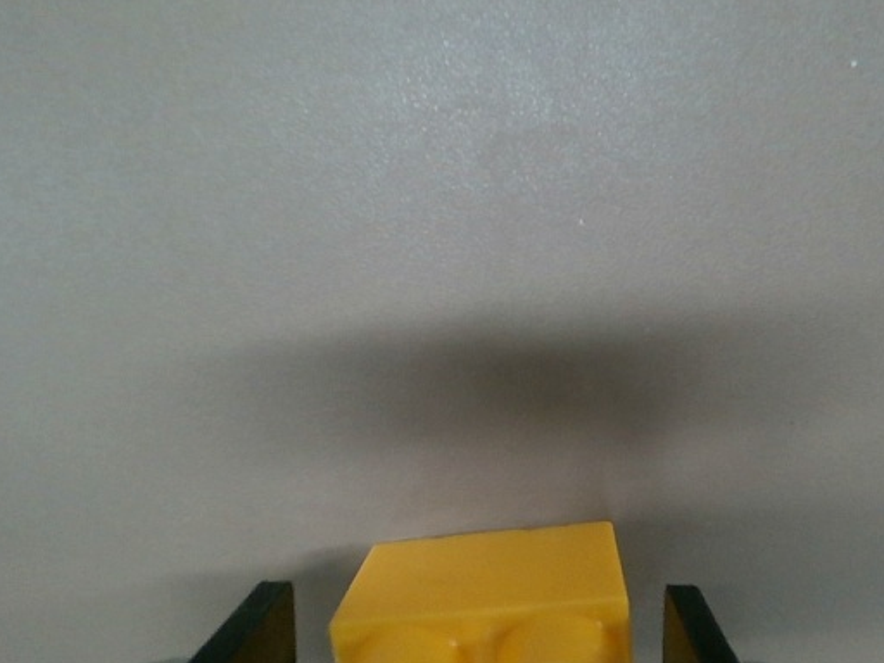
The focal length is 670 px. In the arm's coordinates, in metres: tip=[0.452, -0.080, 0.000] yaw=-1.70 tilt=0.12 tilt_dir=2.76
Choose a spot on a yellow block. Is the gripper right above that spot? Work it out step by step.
Yellow block: pixel (484, 618)
Where the gripper would land: (481, 602)
Gap right in the picture ≈ 0.003 m
Gap up in the picture ≈ 0.014 m (measured parallel to the ground, though from here the point appears below the landing spot)
Picture right, in the arm's axes = (cos(yaw), sin(yaw)) = (cos(-1.70), sin(-1.70)) = (-0.129, -0.992)
Picture up, in the arm's axes = (-sin(yaw), cos(yaw)) = (0.992, -0.129)
Move = gap right × picture right + gap up × picture up = 0.003 × (-0.129, -0.992) + 0.014 × (0.992, -0.129) = (0.014, -0.005) m
New position = tip + move = (0.452, -0.080) + (0.014, -0.005) = (0.466, -0.085) m
Distance to move = √(0.014² + (-0.005)²) = 0.015 m
Lined up (within 0.02 m)? 0.015 < 0.02, so yes
